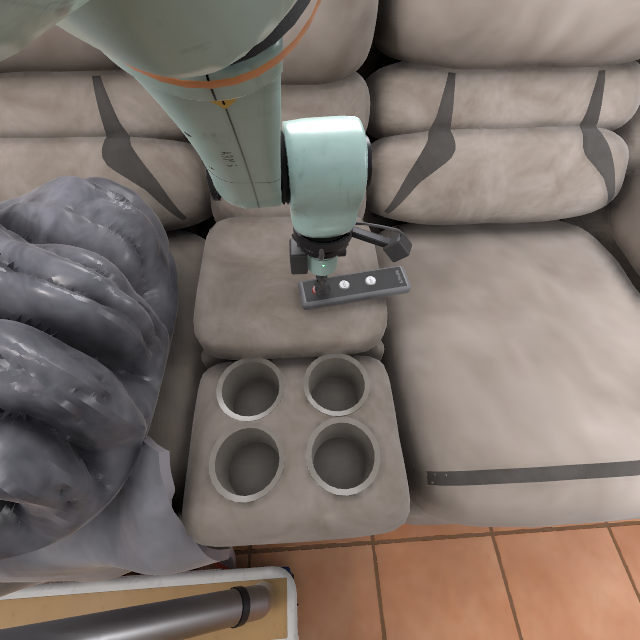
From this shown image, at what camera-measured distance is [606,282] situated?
644 mm

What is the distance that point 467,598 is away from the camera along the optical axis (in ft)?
2.647

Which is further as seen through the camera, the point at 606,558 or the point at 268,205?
the point at 606,558

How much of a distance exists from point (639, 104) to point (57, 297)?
99.5 cm

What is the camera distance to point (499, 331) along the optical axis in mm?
579

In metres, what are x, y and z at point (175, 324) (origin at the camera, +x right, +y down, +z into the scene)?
(-0.243, 0.008, 0.582)

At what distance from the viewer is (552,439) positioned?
1.583 ft

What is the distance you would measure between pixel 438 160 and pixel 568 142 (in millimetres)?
234

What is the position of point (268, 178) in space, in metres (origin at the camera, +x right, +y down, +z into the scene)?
(-0.038, -0.104, 0.255)

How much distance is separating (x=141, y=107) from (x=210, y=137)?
547 mm

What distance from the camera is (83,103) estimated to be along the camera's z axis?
56.3cm

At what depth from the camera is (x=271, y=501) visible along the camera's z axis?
40.8cm

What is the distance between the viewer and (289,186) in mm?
314

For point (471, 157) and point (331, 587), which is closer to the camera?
point (471, 157)

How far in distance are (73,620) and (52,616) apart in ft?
1.201

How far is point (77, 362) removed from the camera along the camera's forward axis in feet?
1.105

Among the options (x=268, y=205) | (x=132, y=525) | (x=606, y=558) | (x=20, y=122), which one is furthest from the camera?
(x=606, y=558)

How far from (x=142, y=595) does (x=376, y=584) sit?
51.1cm

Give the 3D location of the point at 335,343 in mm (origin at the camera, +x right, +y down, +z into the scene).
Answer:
(22, 33, 485)

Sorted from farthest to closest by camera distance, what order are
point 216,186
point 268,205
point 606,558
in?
point 606,558 > point 268,205 > point 216,186

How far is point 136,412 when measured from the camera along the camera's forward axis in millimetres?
382

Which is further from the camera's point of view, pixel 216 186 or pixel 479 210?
pixel 479 210

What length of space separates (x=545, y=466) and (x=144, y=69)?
57.5cm
